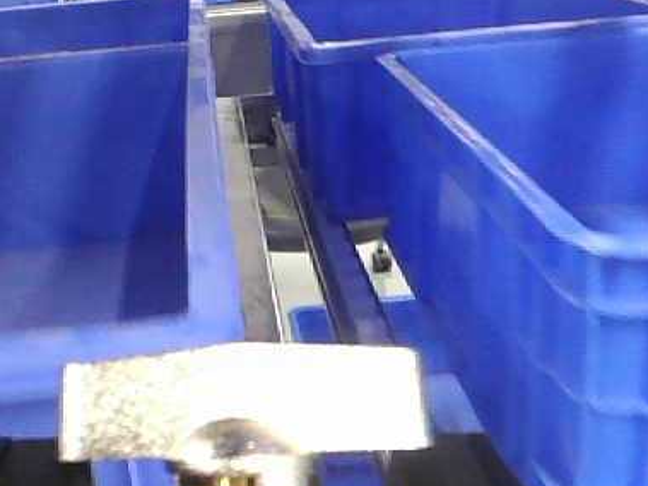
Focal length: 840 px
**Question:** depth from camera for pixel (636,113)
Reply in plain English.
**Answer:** Pixel (636,113) lies at roughly 75 centimeters from the camera.

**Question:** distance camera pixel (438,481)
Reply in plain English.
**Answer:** The distance from the camera to pixel (438,481) is 10 centimeters.

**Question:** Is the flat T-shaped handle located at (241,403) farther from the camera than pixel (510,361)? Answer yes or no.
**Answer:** no

